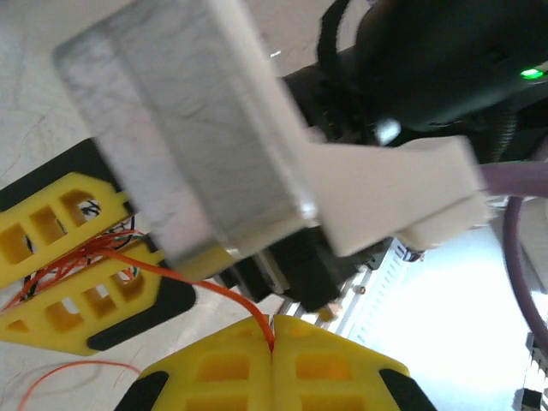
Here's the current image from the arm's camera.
Which is nearer to us in this shot, point (520, 393) or point (85, 134)? Tell me briefly.
Of point (520, 393) and point (85, 134), the shallower in depth is point (85, 134).
What depth would a depth sensor at the camera report for point (164, 302) (millimeters)? Tell me briefly.
The camera sees point (164, 302) at a depth of 106mm.
distance point (140, 278) and point (462, 253)
Give it in millimeters. Tell me briefly.
Measured point to point, point (140, 278) and point (462, 253) are 590mm apart.
Estimate the camera's range to point (395, 68). Give it in millimeters. Tell me briefly.
Point (395, 68) appears at a camera distance of 114mm.
What's the distance from my viewpoint to point (507, 47) (millimeters)? Tell me briefly.
Measured from the camera, point (507, 47) is 88mm away.
